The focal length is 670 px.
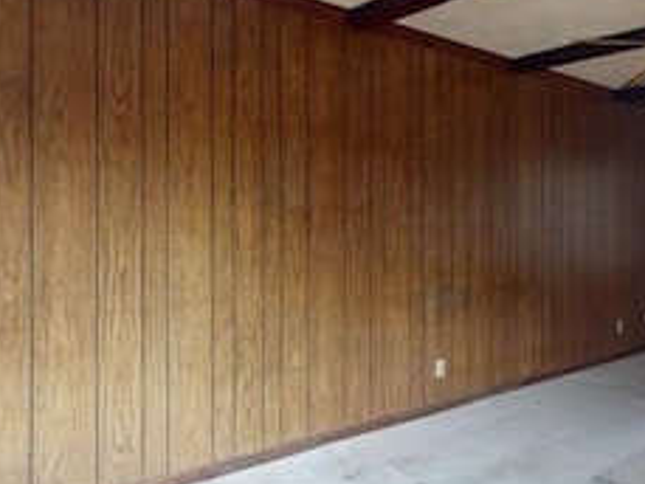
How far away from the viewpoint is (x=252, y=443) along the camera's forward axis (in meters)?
3.74

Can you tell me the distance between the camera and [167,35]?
3569 millimetres

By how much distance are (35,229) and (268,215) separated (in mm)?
1021

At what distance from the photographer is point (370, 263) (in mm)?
4197

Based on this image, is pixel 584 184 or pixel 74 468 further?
pixel 584 184

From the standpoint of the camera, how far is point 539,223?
5116mm

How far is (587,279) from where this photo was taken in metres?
5.47

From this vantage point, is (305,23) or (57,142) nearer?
(57,142)

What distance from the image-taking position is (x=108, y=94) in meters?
3.44

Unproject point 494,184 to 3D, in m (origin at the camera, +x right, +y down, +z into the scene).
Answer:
(1.27, -0.43, 4.83)

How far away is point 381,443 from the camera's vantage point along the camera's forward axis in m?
3.88

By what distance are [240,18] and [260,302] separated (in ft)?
4.74

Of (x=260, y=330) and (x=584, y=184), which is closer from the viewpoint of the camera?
(x=260, y=330)

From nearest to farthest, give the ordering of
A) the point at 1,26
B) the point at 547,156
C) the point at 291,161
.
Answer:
the point at 1,26 → the point at 291,161 → the point at 547,156

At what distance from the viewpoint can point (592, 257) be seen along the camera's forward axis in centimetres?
554

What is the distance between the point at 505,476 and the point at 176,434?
158 cm

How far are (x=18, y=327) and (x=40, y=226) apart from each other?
1.38 ft

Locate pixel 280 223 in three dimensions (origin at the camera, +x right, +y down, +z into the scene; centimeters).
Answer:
(-16, -9, 387)

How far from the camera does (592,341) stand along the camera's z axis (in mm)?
5494

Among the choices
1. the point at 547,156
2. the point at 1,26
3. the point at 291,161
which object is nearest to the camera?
the point at 1,26

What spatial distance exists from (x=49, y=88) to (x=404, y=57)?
1997mm

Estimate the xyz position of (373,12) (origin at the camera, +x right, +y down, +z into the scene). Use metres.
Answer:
(0.33, -1.27, 3.92)

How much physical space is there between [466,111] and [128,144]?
7.33ft
